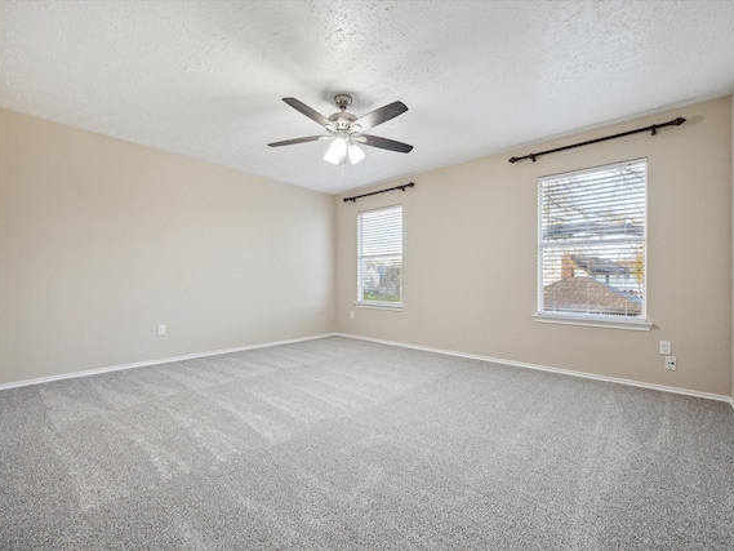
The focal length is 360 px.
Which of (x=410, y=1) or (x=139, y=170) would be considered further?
(x=139, y=170)

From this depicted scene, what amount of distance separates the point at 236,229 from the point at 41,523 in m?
3.88

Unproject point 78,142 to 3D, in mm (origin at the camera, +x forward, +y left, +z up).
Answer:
(3539, 2959, 1359)

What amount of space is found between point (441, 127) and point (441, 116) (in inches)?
8.9

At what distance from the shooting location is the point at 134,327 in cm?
394

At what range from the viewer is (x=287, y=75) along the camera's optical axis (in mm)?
2615

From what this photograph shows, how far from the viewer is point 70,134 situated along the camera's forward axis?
3.49 m

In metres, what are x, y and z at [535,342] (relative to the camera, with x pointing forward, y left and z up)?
(4.04, -1.89, -0.75)

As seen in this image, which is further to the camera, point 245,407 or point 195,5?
point 245,407

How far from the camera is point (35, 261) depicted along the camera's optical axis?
3.30m

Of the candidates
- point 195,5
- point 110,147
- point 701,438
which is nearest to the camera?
point 195,5

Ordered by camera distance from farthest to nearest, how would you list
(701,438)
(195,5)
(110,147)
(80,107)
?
1. (110,147)
2. (80,107)
3. (701,438)
4. (195,5)

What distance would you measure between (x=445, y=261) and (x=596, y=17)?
9.93ft

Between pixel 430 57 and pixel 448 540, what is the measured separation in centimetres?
275

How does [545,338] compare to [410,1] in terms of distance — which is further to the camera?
[545,338]

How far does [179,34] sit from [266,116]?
44.5 inches

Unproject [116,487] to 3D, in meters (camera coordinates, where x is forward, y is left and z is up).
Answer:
(1.69, 1.22, -1.03)

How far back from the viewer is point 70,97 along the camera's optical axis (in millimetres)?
2926

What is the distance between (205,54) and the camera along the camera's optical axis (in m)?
2.38

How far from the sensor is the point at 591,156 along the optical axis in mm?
3679

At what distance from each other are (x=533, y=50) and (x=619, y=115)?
157cm

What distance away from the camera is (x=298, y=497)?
1.65 metres

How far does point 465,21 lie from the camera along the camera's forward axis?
6.97 feet
